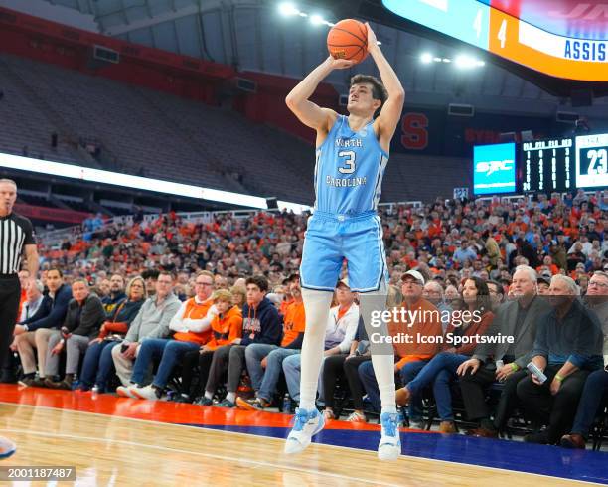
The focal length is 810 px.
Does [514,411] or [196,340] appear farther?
[196,340]

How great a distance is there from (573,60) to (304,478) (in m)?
22.6

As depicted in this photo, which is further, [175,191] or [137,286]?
[175,191]

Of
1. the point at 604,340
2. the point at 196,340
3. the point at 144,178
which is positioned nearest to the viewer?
the point at 604,340

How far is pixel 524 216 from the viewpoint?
52.3 ft

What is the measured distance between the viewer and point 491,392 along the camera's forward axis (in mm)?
6629

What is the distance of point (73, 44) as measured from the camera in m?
33.8

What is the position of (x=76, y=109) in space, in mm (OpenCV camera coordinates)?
(-9068, -5314, 32281)

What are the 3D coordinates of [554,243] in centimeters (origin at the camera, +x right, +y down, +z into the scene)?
(427, -1, 1381)

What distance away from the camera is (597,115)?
36594mm

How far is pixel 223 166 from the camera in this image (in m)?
34.3

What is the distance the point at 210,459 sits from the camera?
13.8 feet

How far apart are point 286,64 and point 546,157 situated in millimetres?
21247

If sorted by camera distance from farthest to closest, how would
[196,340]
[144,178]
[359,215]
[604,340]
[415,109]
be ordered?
[415,109], [144,178], [196,340], [604,340], [359,215]

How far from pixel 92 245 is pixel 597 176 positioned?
536 inches

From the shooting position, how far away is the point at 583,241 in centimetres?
1343

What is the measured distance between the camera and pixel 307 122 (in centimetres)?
461

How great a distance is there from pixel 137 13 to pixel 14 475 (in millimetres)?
33327

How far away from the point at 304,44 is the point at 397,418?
1330 inches

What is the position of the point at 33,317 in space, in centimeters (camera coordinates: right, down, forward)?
(-331, 90, 992)

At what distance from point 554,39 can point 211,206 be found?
15128 mm

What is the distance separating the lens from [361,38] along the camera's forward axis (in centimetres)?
442

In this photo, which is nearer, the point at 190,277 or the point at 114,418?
the point at 114,418
